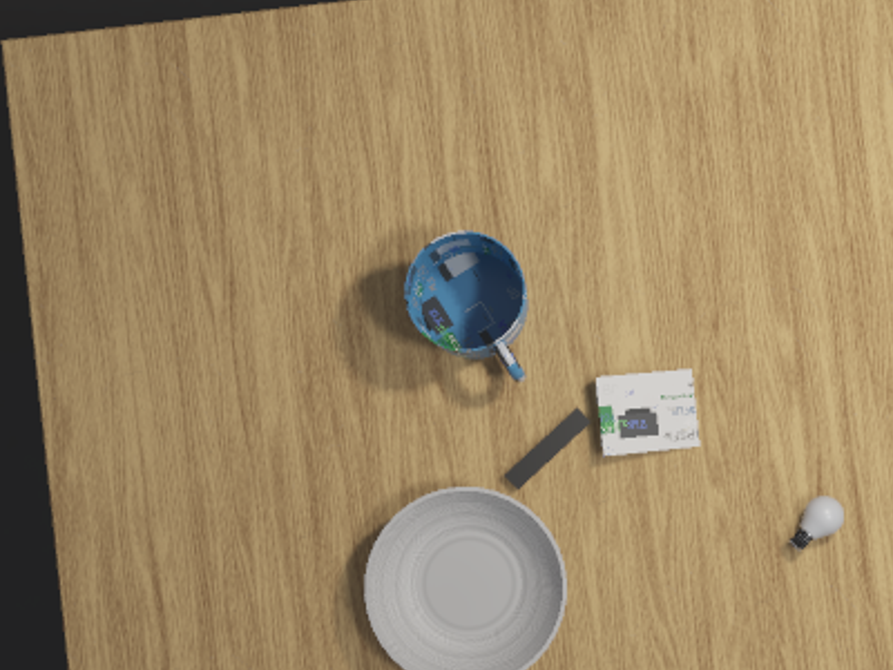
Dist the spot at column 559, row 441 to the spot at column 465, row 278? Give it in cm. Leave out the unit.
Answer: 13.9
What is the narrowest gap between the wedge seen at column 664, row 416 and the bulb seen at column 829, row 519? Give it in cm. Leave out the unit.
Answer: 8.8
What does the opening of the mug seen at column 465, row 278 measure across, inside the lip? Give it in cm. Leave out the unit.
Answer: 7.9
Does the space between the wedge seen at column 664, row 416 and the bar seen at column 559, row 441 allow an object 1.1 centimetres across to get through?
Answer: no
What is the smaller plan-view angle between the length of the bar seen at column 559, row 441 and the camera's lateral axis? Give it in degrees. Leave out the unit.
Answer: 42
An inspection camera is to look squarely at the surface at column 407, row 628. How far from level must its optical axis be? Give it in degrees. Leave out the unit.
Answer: 44
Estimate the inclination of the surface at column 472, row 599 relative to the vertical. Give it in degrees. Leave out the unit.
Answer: 90
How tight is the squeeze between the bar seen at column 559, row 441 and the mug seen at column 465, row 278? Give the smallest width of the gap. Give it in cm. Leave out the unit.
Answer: 4.6
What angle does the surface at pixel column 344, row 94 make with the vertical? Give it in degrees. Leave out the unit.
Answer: 90
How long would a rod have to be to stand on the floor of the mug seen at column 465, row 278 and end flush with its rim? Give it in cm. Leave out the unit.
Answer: 7.9
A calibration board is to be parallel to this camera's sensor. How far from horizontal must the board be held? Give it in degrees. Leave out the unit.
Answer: 7
